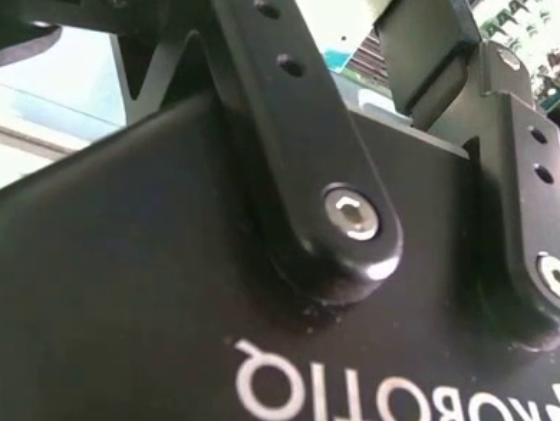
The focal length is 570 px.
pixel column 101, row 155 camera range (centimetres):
8.5
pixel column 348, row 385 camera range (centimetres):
7.6
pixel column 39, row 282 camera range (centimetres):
7.0
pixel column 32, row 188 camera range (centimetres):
7.8
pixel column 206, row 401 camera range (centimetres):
6.8
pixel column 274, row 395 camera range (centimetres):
7.1
